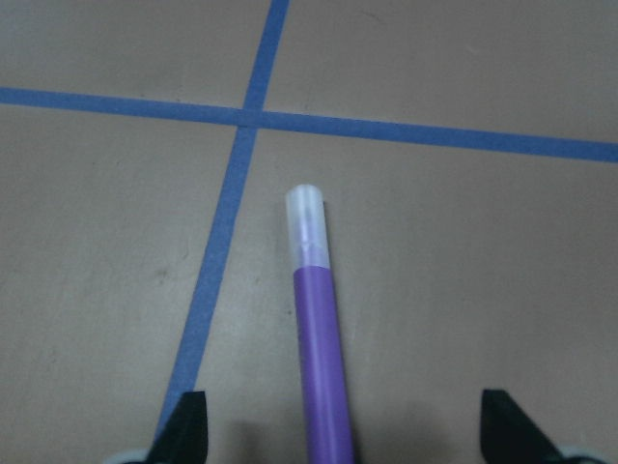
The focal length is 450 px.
[request] Is the separation between the purple pen near 326,416 and the tool tip below 3 cm?
a) No
b) Yes
[reply] b) Yes
